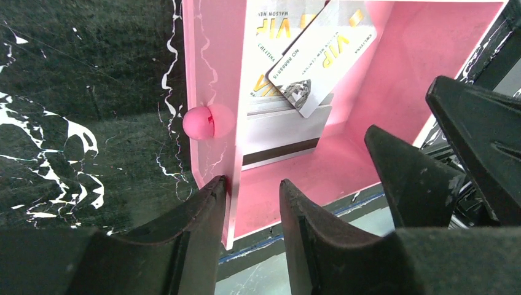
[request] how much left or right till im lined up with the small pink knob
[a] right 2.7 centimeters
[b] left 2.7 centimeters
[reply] b
